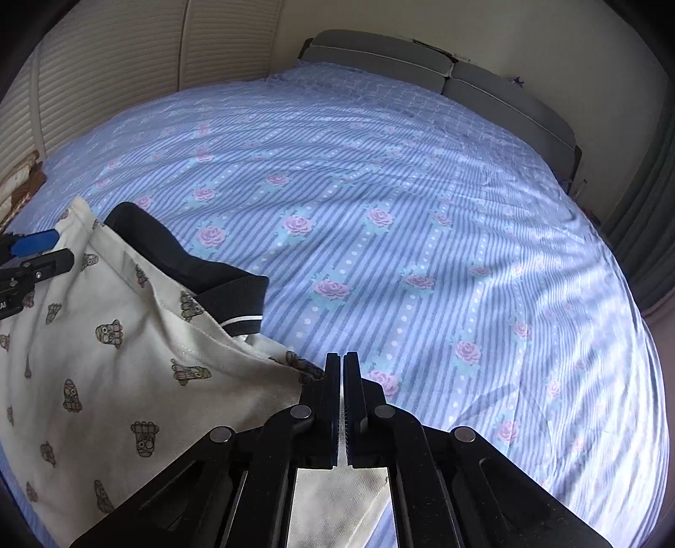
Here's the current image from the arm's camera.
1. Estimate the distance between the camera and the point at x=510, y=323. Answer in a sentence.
I'd say 0.184 m.
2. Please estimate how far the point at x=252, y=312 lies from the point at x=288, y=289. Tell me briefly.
Close to 0.040 m.
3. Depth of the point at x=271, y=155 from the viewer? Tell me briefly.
0.282 m from the camera.
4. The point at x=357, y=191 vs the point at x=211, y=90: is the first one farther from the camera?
No.
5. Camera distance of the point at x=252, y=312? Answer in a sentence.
I'd say 0.127 m.
